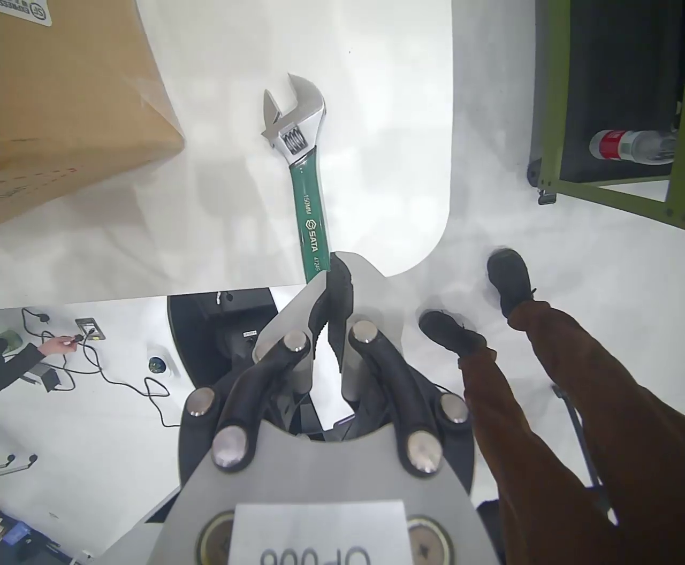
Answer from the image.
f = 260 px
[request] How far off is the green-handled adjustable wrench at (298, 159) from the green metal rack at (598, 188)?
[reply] About 23.7 inches apart.
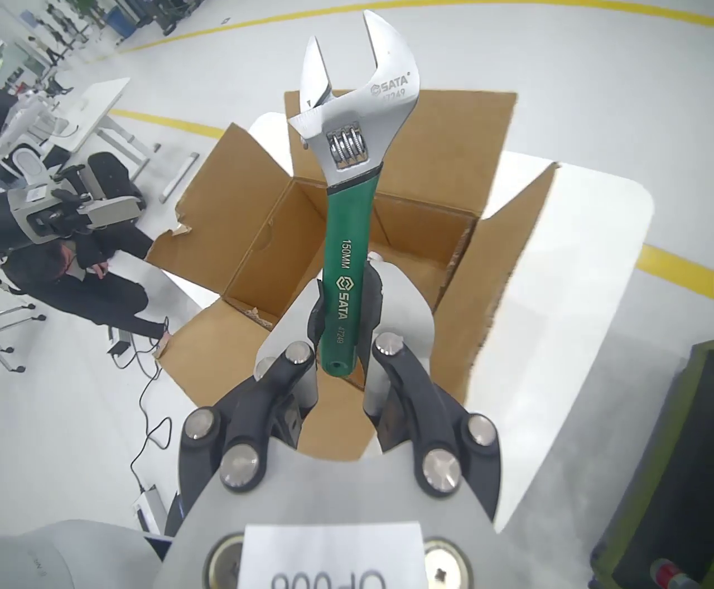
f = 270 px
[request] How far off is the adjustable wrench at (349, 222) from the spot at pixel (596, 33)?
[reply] About 82.5 inches apart.
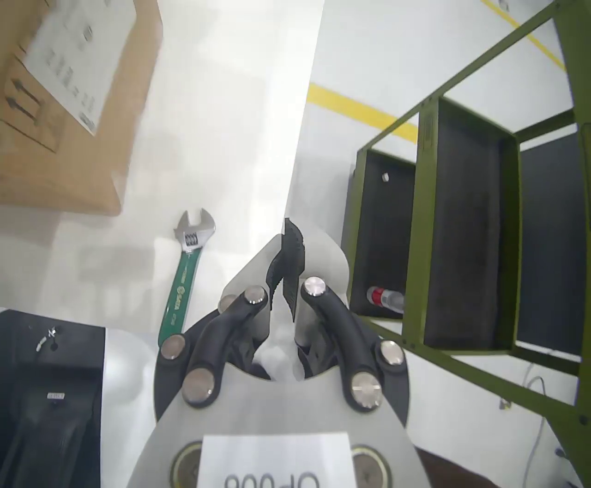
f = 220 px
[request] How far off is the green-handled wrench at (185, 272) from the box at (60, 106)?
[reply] About 6.6 inches apart.
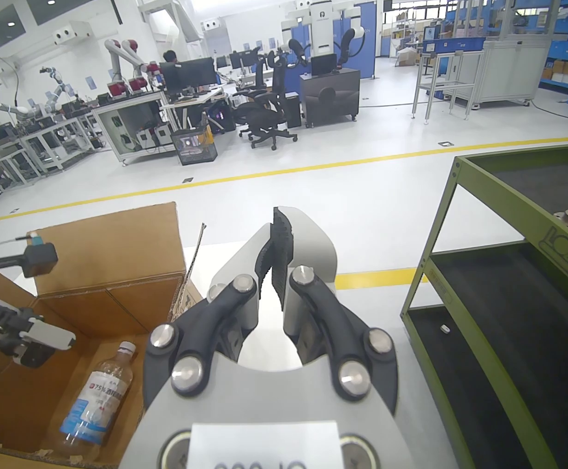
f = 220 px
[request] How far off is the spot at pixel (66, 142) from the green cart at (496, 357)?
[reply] About 236.3 inches apart.
